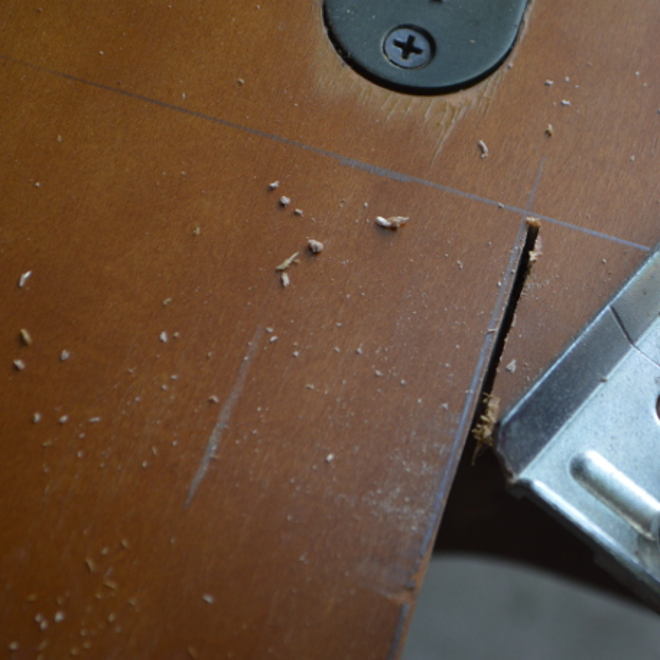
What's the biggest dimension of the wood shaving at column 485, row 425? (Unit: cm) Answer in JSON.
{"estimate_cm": 1.0}
